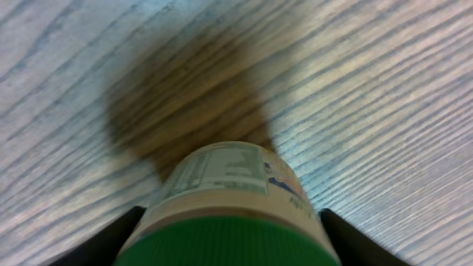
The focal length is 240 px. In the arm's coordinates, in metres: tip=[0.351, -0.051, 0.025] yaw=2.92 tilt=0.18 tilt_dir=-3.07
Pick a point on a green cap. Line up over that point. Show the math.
Green cap: pixel (220, 240)
Spot straight below the gripper: (223, 175)
Offset right in the image ~ -0.008 m
Offset up in the image ~ 0.023 m (measured parallel to the ground, though from here the point appears below the landing spot)
Image right, in the arm's axes = (cos(yaw), sin(yaw)) = (cos(2.92), sin(2.92)) = (-0.976, 0.220)
Image up, in the arm's axes = (-sin(yaw), cos(yaw)) = (-0.220, -0.976)
Move = offset right * image right + offset up * image up = -0.008 * (-0.976, 0.220) + 0.023 * (-0.220, -0.976) = (0.003, -0.024) m
Goal = tip + move = (0.351, -0.051) + (0.003, -0.024) = (0.354, -0.075) m
Length of the move = sqrt(0.003**2 + (-0.024)**2) = 0.024 m
Lined up to begin with (within 0.02 m)? 0.024 >= 0.02, so no
